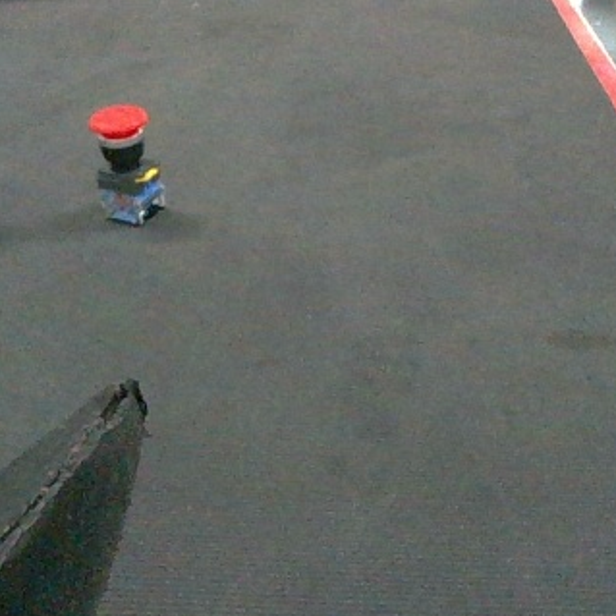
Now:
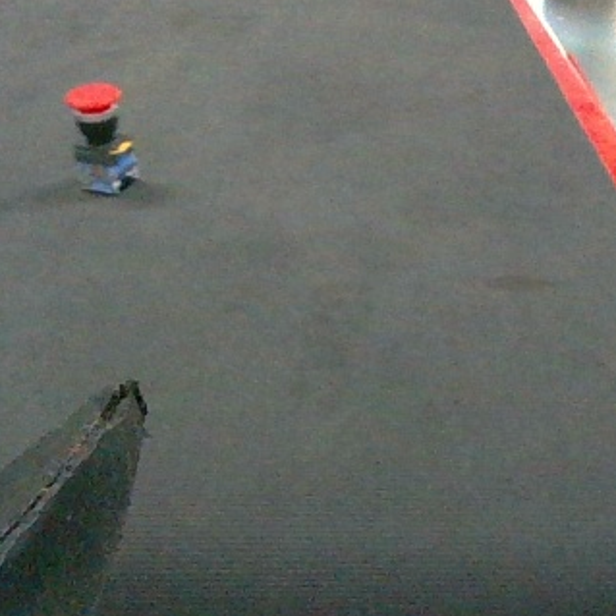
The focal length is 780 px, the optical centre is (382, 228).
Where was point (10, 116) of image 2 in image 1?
[34, 133]
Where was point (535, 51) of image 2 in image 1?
[588, 68]
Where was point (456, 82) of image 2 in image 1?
[503, 101]
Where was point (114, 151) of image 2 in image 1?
[140, 179]
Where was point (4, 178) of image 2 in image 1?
[25, 203]
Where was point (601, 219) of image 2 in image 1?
out of view
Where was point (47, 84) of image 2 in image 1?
[73, 97]
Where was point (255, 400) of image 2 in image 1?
[290, 476]
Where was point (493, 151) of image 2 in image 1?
[546, 181]
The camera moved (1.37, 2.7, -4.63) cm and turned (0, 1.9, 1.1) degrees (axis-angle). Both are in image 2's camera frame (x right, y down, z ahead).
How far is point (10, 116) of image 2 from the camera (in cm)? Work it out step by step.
In image 1: (34, 133)
Lens distortion: small
With the camera's turn undone = (34, 133) rotated by (0, -1.9, -1.1) degrees = (1, 139)
Shift in y = 139 - 116 = 23 px
Pixels from centre = 139 - 228 = -89 px
Depth = (focal length * move down - pixels from centre * move ahead) / shift = (780 * 2.7 - (-89) * (-4.63)) / 23 = (2106 - 412.07) / 23 = 1693.93 / 23 = 73.6 cm
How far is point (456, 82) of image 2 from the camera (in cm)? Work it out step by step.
In image 1: (503, 101)
Lens distortion: small
With the camera's turn undone = (503, 101) rotated by (0, -1.9, -1.1) degrees = (474, 100)
Shift in x = 474 - 456 = 18 px
Pixels from centre = 474 - 382 = 92 px
Depth = (focal length * move right - pixels from centre * move ahead) / shift = (780 * 1.37 - 92 * (-4.63)) / 18 = (1068.6 - (-425.96)) / 18 = 1494.56 / 18 = 83.0 cm
